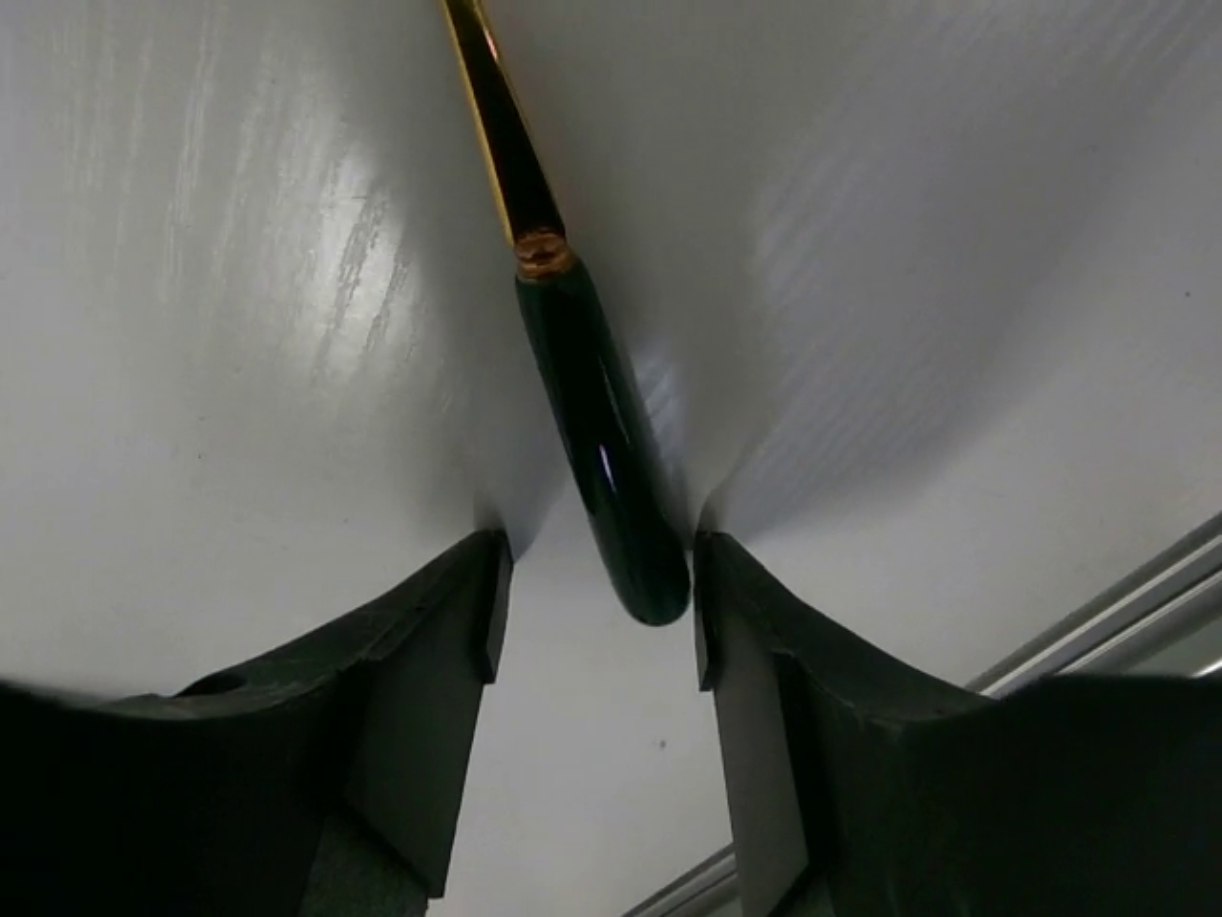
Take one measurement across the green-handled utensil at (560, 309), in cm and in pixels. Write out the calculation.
Actual size ≈ 1.1 cm
Edges: (523, 322), (597, 298)
Size in pixels = sqrt((597 - 523)^2 + (322 - 298)^2) = 78 px
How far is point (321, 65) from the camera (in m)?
0.088
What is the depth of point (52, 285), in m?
0.106
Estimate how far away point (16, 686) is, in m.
0.175
